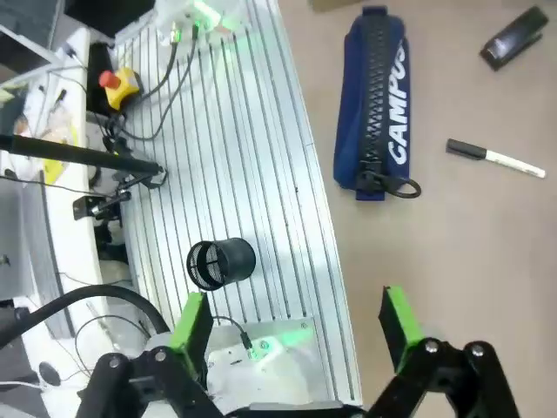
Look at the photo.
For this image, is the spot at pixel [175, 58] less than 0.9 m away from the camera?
yes

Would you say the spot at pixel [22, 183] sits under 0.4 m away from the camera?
no

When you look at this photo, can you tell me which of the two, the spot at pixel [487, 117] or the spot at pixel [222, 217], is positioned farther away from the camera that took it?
the spot at pixel [222, 217]

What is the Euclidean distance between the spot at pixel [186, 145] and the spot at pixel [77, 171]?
0.277 m

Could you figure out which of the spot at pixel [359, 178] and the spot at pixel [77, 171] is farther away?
the spot at pixel [77, 171]

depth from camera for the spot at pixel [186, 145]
0.625 m

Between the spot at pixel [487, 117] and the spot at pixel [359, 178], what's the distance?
0.194 m

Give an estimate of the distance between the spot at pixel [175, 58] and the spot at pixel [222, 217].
0.389 m

